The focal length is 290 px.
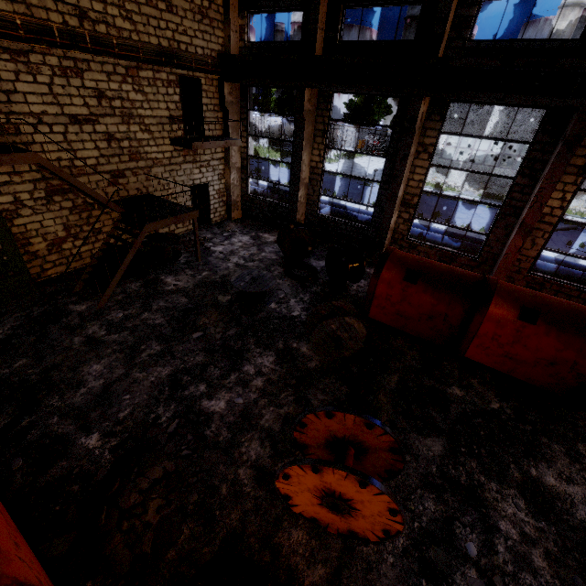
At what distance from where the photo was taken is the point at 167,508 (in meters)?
4.99

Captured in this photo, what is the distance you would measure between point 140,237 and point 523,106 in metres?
12.8

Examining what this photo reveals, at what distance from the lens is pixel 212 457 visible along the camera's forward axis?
5.79 m

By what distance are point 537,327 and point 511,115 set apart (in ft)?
94.3

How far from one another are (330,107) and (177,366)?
11.6 meters

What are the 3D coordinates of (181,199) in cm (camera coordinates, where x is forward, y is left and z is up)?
(1402, 532, 449)

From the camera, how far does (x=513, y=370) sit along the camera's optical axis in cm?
807

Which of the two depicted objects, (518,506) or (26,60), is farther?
(26,60)

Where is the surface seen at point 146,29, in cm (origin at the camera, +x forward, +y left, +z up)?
(1030, 517, 926)

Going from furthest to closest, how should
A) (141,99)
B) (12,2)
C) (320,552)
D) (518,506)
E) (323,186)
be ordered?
(323,186) > (141,99) > (12,2) > (518,506) > (320,552)

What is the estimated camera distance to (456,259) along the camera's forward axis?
11977 millimetres

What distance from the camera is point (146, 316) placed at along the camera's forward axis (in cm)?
916

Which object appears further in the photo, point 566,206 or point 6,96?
point 566,206

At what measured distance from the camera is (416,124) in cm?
995

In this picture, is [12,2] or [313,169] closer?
[12,2]

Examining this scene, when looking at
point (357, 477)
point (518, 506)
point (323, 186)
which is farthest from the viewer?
point (323, 186)

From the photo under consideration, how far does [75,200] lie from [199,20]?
8707mm

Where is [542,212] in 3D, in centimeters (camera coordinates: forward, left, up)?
(990, -843, 271)

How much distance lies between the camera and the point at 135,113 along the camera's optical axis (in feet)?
36.0

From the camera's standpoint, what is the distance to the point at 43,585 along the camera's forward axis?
356 centimetres

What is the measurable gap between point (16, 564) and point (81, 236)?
34.1 ft

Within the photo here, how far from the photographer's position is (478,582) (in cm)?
451

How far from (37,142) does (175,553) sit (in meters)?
11.4
